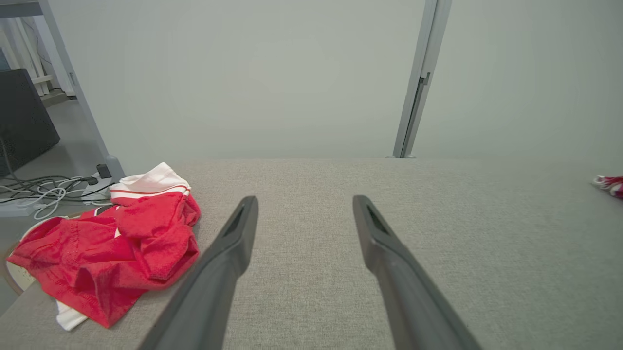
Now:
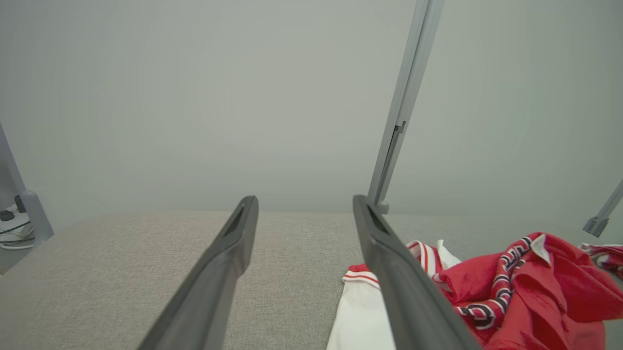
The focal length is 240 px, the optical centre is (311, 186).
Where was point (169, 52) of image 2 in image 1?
[212, 26]
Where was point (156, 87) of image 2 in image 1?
[203, 58]
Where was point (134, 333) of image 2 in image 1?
[212, 219]
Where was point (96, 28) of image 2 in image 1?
[152, 11]
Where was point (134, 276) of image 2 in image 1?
[207, 192]
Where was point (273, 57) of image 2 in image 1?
[300, 20]
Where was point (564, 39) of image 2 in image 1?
out of view
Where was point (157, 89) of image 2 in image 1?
[204, 60]
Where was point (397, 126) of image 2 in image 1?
[421, 78]
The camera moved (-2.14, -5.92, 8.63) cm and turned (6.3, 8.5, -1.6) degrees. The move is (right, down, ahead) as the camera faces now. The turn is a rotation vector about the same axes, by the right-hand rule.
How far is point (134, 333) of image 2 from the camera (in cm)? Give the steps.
Same point in image 1: (212, 219)
Lens distortion: too large to triangulate
Estimated depth ≈ 21.2 cm
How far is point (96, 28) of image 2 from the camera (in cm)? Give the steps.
Same point in image 1: (152, 11)
Lens distortion: too large to triangulate
Estimated depth ≈ 47.7 cm
